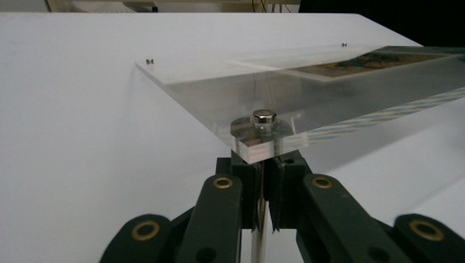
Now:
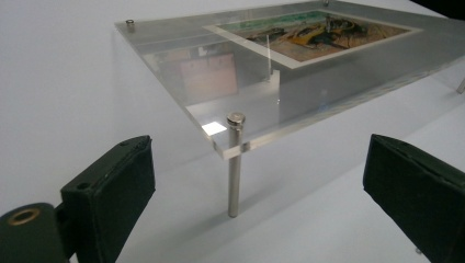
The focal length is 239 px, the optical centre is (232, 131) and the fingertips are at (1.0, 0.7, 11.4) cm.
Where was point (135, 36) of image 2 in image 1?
[155, 71]
